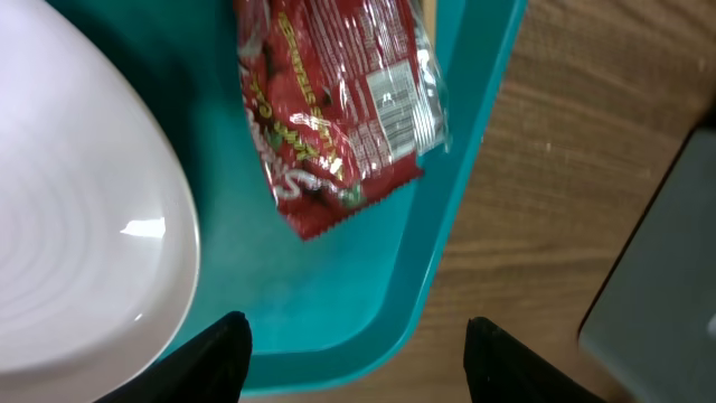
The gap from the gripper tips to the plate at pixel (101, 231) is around 111 millimeters.
